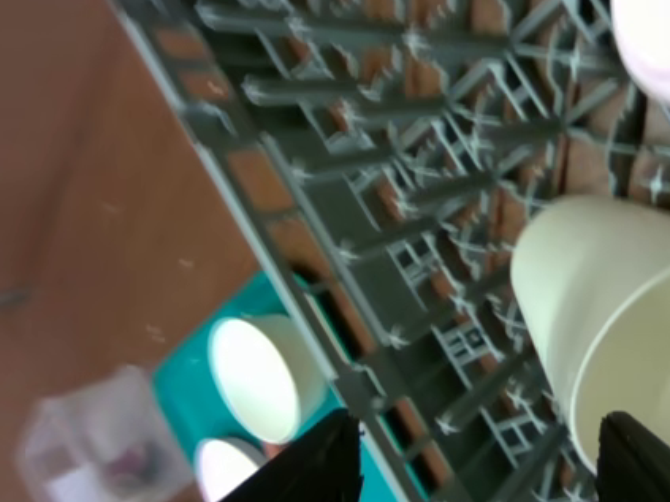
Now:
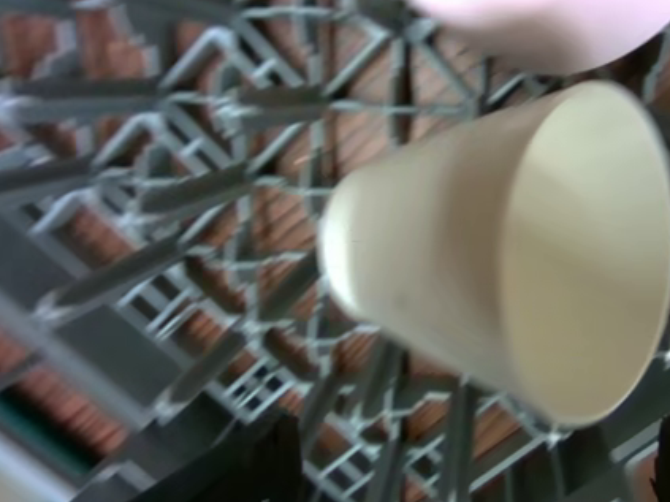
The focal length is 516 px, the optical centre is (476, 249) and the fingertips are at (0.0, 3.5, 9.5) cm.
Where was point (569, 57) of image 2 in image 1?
out of view
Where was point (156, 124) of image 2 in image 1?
[440, 128]
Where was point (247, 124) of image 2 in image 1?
[490, 151]
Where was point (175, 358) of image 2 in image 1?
[417, 303]
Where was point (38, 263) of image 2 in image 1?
[352, 213]
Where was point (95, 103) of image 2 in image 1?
[406, 115]
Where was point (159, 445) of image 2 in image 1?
[391, 362]
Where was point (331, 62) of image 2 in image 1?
[576, 96]
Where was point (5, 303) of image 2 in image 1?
[327, 235]
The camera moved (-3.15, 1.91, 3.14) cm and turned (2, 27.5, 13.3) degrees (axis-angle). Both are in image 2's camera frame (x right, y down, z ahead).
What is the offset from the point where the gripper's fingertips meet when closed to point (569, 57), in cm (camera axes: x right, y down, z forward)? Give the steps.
Match in image 1: out of view, so can't triangulate
Estimated depth ≈ 17.4 cm
Right of the camera = (x − centre x) × depth ÷ focal length = (569 − 476) × 17.4 ÷ 516 = 3.1 cm
Down from the camera = (y − centre y) × depth ÷ focal length = (57 − 249) × 17.4 ÷ 516 = -6.5 cm
From the fingertips = (right, down, depth) − fingertips = (3.1, -6.5, 17.4) − (0.0, 3.5, 9.5) = (3.1, -10.0, 7.9) cm
Would the fingertips close on that exact spot? no
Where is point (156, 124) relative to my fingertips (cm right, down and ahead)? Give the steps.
Match in image 1: (440, 128)
Lens distortion: small
Corrected for the turn = (440, 128) rotated by (-2, -27.5, -13.3) degrees = (131, 173)
Parallax in y = 173 − 124 = 49 px
Pixels from centre = 173 − 249 = -76 px
Depth = (focal length × move down − pixels from centre × move ahead) ÷ parallax = (516 × 1.91 − (-76) × 3.14) ÷ 49 = (985.56 − (-238.64)) ÷ 49 = 1224.2 ÷ 49 = 25.0 cm
Right of the camera ≈ -15.8 cm
Down from the camera ≈ -6.1 cm
From the fingertips = (right, down, depth) − fingertips = (-15.8, -6.1, 25.0) − (0.0, 3.5, 9.5) = (-15.8, -9.6, 15.5) cm
Would the fingertips close on that exact spot? no
